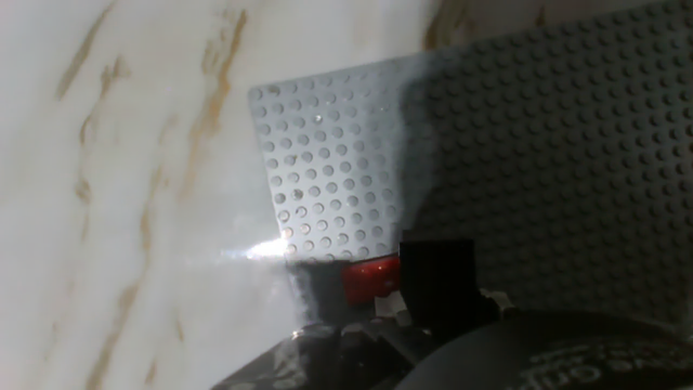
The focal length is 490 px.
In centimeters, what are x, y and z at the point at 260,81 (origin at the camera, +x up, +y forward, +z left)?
(5.2, 22.1, 4.2)

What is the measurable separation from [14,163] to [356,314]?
16.9 cm

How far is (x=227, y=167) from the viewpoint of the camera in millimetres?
223

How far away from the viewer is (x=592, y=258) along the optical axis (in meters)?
0.223

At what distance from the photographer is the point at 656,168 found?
224mm

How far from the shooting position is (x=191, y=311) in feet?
0.740

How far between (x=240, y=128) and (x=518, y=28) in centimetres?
13.3

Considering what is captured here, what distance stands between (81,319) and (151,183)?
70mm

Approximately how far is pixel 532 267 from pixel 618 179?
0.055 metres

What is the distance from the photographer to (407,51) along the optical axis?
22.1 cm

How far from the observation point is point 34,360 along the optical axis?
0.740 feet

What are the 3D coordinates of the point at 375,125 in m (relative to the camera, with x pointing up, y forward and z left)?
(0.033, 0.221, -0.010)

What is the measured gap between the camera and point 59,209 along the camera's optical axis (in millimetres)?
223

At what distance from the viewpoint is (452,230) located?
224 mm

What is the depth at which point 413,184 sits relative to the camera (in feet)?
0.731

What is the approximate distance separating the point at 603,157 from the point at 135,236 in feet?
0.706

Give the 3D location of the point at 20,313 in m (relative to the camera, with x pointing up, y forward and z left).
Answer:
(-0.053, 0.224, 0.153)
